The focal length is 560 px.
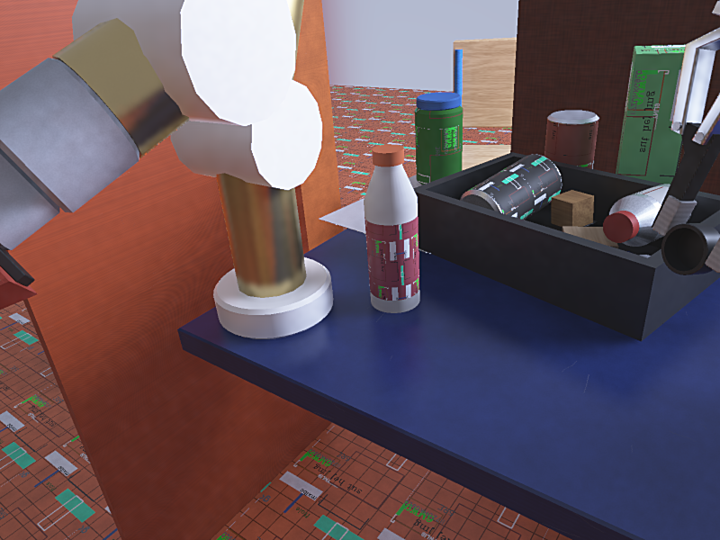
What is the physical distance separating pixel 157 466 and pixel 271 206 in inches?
30.34

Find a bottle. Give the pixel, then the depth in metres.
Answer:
(391,233), 0.535 metres

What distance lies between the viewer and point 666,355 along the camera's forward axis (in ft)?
1.589

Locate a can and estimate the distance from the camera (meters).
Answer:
[518,188], 0.642 meters

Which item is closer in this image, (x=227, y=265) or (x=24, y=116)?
(x=24, y=116)

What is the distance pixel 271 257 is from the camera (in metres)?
0.535

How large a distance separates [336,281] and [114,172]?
1.134 ft

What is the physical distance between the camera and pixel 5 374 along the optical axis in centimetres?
185.1

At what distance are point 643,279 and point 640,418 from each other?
0.410 feet

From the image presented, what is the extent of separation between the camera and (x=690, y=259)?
29.9 centimetres

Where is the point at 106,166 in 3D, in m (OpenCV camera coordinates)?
(-0.145, -0.060, 0.320)

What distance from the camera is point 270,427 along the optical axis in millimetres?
1325

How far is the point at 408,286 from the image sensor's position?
56.6 centimetres

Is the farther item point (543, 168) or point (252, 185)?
point (543, 168)

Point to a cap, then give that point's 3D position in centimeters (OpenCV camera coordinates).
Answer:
[688,247], at (17.7, -1.2, 29.9)

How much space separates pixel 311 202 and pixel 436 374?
1.786m

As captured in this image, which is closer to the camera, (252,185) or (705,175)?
(705,175)

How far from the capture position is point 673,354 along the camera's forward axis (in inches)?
19.12

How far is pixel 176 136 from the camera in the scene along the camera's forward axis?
0.500 m

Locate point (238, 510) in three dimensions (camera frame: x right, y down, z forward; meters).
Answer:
(-0.284, 0.561, 1.298)
